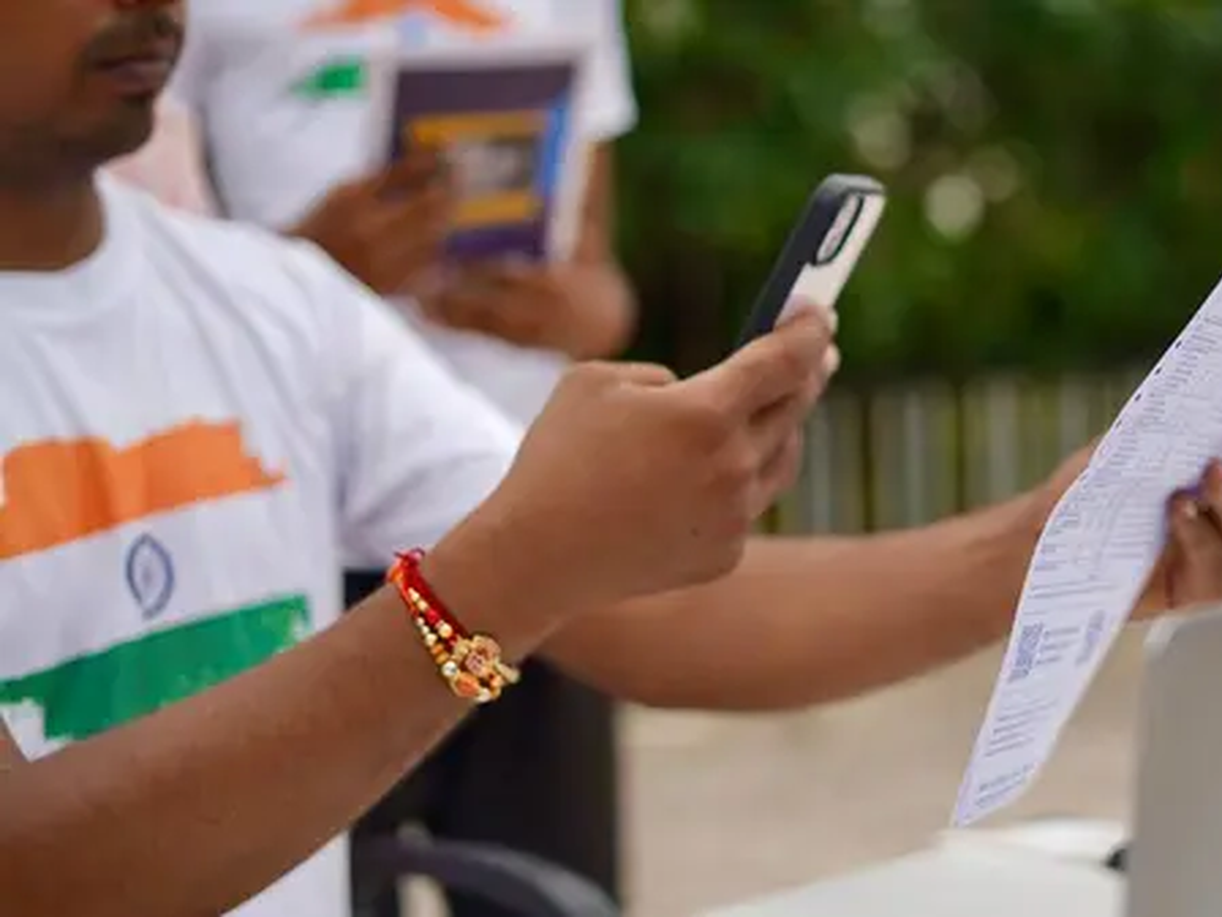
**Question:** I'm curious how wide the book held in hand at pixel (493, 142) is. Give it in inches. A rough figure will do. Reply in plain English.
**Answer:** The span of the book held in hand at pixel (493, 142) from edge to edge is 6 inches.

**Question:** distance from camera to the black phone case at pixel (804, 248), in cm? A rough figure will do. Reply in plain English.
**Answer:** The estimated depth of the black phone case at pixel (804, 248) from the camera is 145 centimeters.

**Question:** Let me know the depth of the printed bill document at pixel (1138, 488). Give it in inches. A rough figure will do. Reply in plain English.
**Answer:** Along the camera's viewing axis, the printed bill document at pixel (1138, 488) is 55 inches out.

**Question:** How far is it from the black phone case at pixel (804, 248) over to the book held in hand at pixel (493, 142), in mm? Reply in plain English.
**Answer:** Measured in 3D, the distance from the black phone case at pixel (804, 248) to the book held in hand at pixel (493, 142) is 898 millimeters.

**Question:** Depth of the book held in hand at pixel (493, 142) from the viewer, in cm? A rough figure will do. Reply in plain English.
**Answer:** The book held in hand at pixel (493, 142) is at a depth of 232 centimeters.

